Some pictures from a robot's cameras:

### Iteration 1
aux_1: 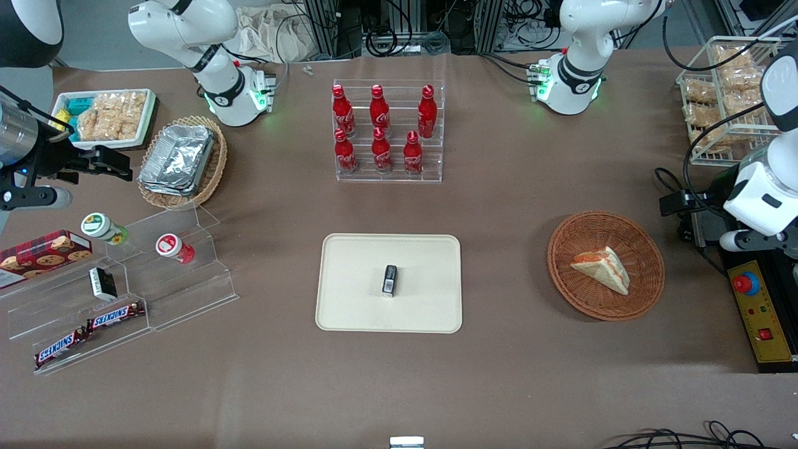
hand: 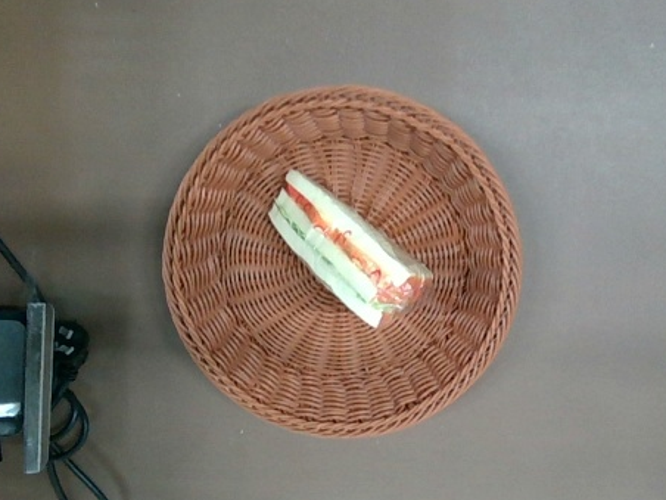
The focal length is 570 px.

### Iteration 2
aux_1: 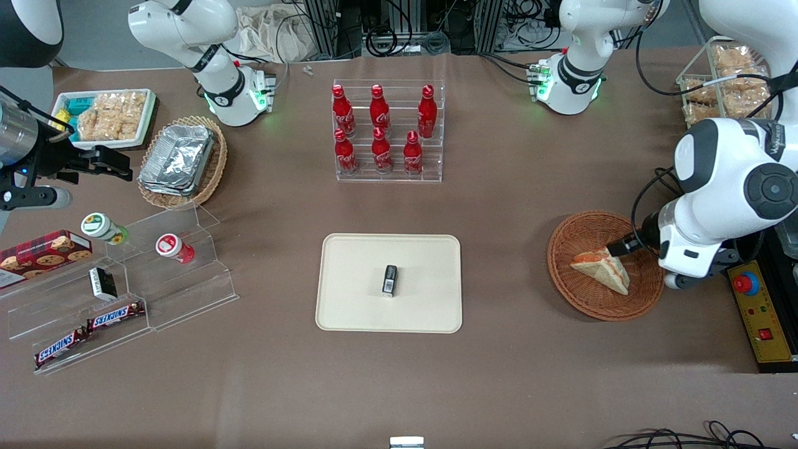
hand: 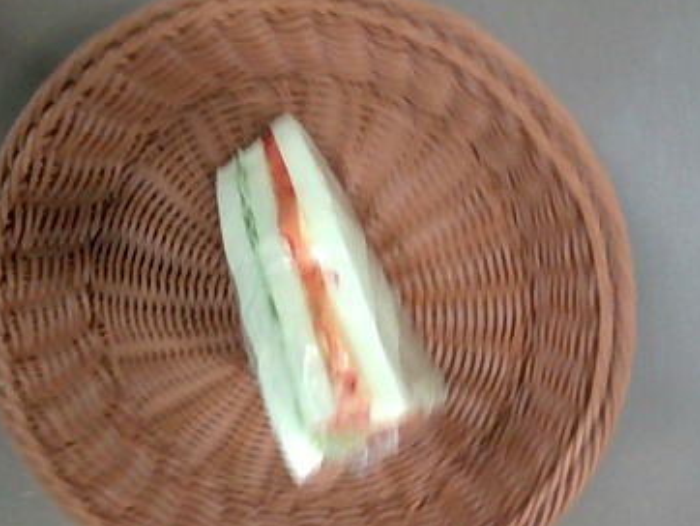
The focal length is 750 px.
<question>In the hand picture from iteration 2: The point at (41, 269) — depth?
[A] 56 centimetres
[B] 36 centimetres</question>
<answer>B</answer>
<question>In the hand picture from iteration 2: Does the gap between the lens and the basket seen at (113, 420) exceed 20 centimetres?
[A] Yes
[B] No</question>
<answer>A</answer>
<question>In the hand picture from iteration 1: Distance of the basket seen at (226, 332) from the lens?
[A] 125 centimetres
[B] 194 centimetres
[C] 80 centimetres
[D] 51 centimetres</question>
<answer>D</answer>
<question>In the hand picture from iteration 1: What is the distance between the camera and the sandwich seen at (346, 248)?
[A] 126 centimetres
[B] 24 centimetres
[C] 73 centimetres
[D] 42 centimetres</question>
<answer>D</answer>
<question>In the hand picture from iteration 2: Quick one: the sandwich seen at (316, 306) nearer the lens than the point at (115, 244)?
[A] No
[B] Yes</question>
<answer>B</answer>
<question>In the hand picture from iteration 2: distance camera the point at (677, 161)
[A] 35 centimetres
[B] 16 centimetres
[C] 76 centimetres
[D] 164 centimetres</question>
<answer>A</answer>
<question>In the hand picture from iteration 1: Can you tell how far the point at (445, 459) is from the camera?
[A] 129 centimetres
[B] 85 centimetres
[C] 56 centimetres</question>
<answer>C</answer>
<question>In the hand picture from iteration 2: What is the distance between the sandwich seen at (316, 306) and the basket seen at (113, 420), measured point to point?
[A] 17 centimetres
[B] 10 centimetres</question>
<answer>A</answer>
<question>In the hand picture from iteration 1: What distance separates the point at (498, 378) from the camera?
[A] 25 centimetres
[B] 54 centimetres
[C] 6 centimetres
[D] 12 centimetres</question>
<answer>B</answer>
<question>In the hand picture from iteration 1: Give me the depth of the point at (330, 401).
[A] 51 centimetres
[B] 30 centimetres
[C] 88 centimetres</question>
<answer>A</answer>
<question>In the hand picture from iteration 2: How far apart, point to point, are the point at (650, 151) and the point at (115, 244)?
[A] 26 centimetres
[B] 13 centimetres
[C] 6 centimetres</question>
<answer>A</answer>
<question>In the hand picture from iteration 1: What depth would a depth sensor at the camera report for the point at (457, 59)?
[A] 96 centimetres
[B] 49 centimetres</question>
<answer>B</answer>
